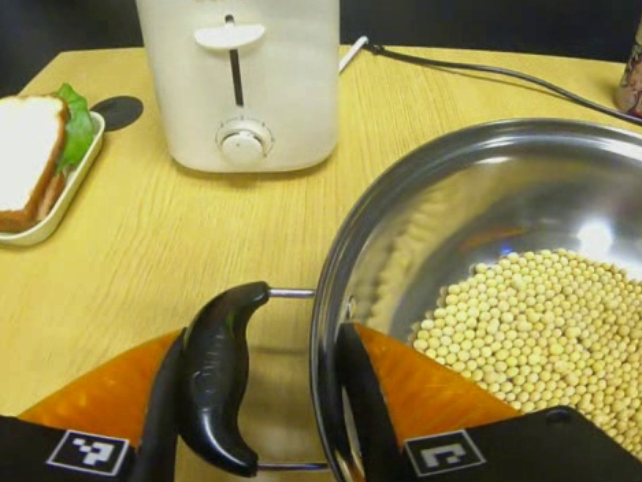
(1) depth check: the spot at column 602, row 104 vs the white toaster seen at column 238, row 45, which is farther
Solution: spot at column 602, row 104
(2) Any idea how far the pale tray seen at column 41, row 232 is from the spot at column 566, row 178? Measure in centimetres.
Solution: 30.7
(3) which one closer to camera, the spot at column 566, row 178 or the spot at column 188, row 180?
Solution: spot at column 566, row 178
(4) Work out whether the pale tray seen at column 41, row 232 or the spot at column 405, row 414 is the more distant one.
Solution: pale tray seen at column 41, row 232
